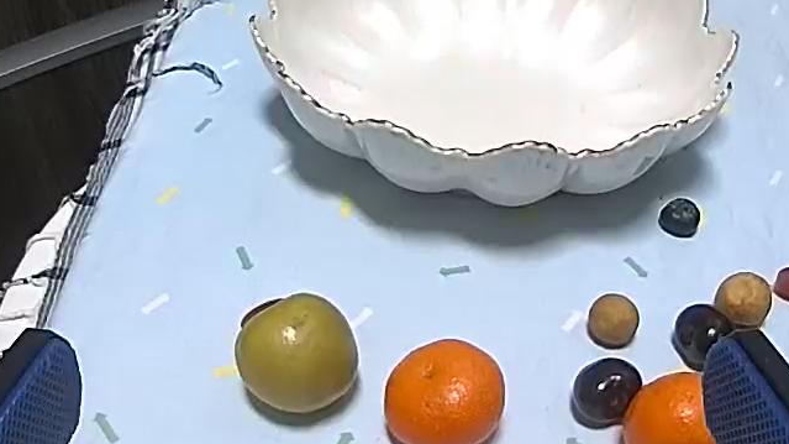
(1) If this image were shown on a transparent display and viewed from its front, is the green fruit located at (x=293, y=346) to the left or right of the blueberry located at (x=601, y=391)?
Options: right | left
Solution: left
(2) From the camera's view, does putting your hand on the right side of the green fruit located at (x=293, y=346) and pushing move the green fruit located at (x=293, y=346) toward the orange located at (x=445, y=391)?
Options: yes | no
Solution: no
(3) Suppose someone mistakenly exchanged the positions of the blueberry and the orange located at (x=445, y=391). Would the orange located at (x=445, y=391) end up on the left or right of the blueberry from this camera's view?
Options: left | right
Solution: right
